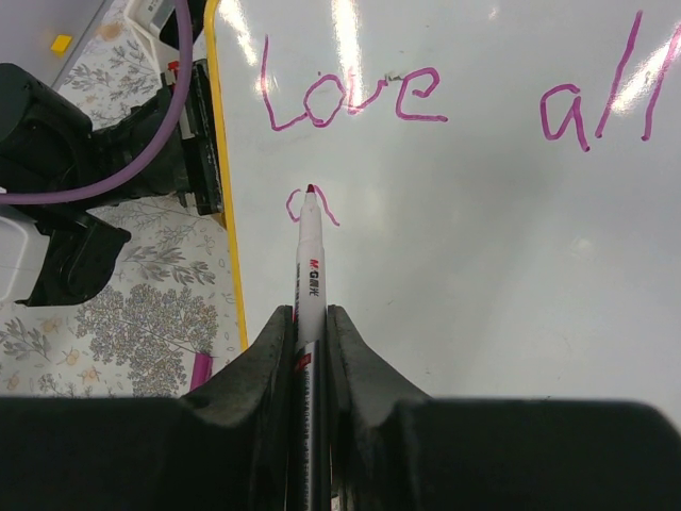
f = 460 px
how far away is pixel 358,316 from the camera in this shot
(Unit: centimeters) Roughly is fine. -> About 30 cm from the camera.
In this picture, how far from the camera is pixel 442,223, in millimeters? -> That's 255 mm.
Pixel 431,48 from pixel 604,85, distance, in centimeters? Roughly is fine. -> About 8 cm apart.
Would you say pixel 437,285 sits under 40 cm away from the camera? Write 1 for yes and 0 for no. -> 1
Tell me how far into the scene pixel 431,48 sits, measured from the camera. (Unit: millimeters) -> Around 217 mm.
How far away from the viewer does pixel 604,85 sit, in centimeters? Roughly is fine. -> Roughly 20 cm from the viewpoint.
